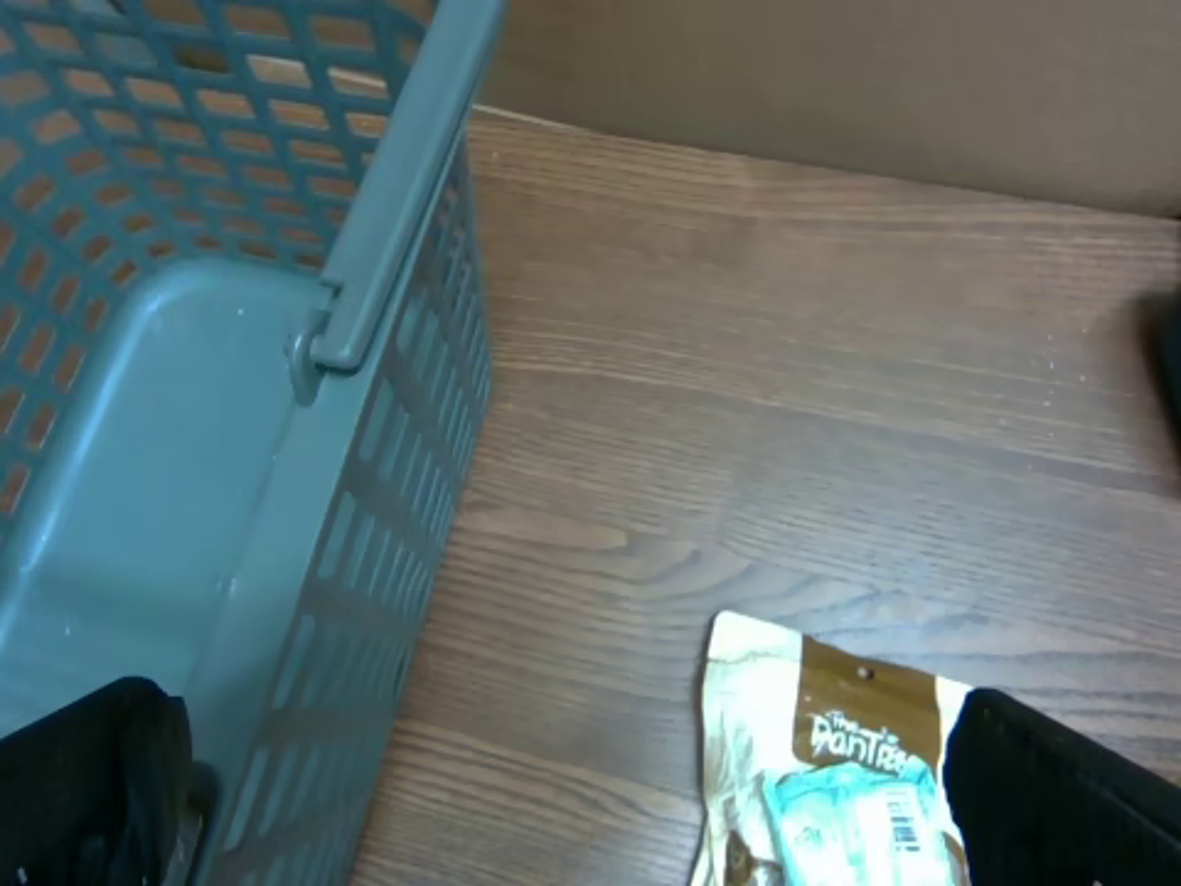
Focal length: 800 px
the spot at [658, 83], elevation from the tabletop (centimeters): 4.3
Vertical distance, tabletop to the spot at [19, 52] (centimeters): 18.3
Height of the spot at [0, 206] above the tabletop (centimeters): 14.3
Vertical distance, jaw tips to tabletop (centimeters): 32.9
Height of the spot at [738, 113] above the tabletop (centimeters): 2.8
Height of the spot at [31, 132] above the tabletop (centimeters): 15.4
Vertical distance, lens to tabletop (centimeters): 42.9
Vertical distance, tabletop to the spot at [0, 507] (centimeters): 5.8
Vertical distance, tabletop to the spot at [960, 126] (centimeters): 4.4
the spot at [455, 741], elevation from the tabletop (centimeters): 0.0
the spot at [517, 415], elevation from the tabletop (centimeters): 0.0
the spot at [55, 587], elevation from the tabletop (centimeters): 2.9
